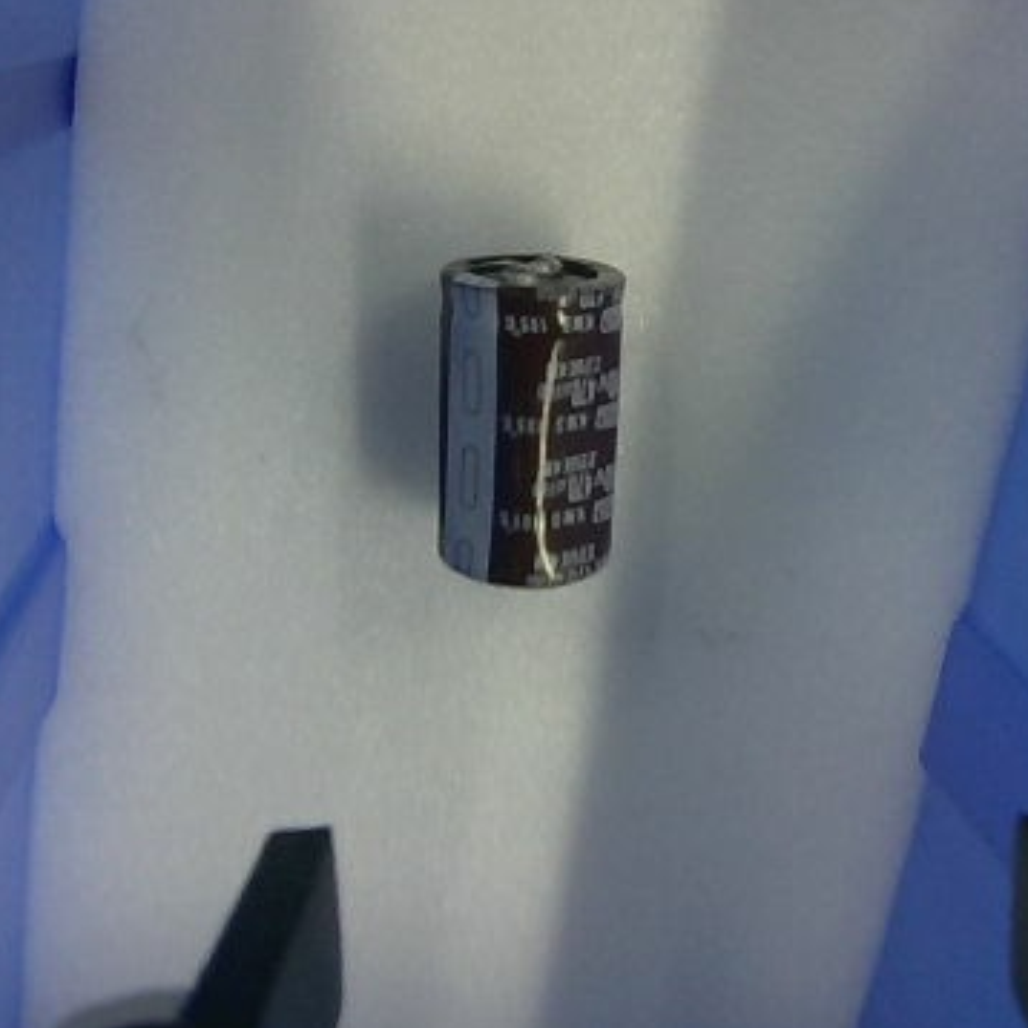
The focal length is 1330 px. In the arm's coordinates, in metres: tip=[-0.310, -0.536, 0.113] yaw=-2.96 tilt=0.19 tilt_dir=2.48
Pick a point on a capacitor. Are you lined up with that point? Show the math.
Capacitor: pixel (526, 320)
Where the gripper would land: (564, 554)
Gap right in the picture ~ -0.011 m
Gap up in the picture ~ 0.056 m
Picture right, in the arm's axes = (cos(yaw), sin(yaw)) = (cos(-2.96), sin(-2.96)) = (-0.984, -0.181)
Picture up, in the arm's axes = (-sin(yaw), cos(yaw)) = (0.181, -0.984)
Move = gap right * picture right + gap up * picture up = -0.011 * (-0.984, -0.181) + 0.056 * (0.181, -0.984) = (0.021, -0.053) m
Target = tip + move = (-0.310, -0.536) + (0.021, -0.053) = (-0.289, -0.589) m
Distance to move = sqrt(0.021**2 + (-0.053)**2) = 0.057 m
Lined up (within 0.02 m)? 0.057 >= 0.02, so no
